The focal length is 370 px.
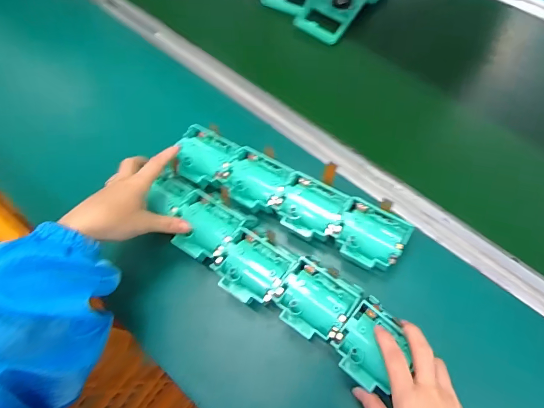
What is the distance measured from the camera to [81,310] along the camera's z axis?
13.43 inches

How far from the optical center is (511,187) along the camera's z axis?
0.788 meters

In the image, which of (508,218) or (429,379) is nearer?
(429,379)

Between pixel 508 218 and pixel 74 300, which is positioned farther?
pixel 508 218

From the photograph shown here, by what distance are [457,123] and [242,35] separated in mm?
538

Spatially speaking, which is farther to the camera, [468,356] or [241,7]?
[241,7]

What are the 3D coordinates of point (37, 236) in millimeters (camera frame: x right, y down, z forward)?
(-196, 28, 328)

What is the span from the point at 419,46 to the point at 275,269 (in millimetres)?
637

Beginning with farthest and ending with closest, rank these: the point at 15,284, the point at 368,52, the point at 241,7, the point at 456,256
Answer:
the point at 368,52 → the point at 241,7 → the point at 456,256 → the point at 15,284

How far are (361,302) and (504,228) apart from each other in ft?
2.050

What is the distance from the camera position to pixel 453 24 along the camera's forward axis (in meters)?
0.734

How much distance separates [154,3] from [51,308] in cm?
73.3

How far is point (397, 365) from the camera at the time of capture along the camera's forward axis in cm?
30.5

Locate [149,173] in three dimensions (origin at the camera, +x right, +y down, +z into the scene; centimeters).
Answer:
(-12.9, -3.3, 40.3)

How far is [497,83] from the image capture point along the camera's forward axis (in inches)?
30.16

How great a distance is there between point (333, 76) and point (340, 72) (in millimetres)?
17

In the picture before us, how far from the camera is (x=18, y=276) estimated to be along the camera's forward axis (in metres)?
0.294

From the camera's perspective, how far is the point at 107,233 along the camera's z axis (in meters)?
0.349

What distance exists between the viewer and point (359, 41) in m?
0.739

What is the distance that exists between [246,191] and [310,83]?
440 mm

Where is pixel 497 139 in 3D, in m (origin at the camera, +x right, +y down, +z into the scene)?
(0.521, -0.148, 0.800)

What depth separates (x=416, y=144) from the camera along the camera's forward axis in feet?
2.913

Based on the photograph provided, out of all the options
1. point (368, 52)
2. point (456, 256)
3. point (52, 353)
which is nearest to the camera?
point (52, 353)
